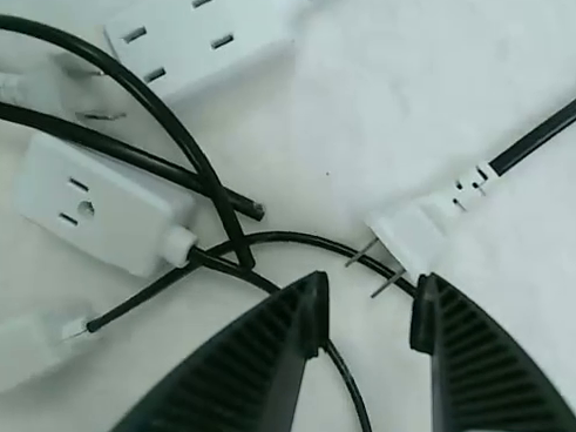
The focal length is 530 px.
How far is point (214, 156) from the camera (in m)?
0.17
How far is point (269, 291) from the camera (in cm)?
17.7
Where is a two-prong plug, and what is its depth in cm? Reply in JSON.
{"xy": [415, 233], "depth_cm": 17.0}
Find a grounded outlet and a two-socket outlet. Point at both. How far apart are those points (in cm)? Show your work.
Grounded outlet: pixel (95, 208), depth: about 16.5 cm
Two-socket outlet: pixel (202, 28), depth: about 16.4 cm
Gap in the image plane: about 6.5 cm
Depth gap = 16.5 - 16.4 = 0.1 cm
Total distance = sqrt(gap in the image plane^2 + depth gap^2) = sqrt(6.5^2 + 0.1^2) = 6.5 cm
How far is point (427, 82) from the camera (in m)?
0.16
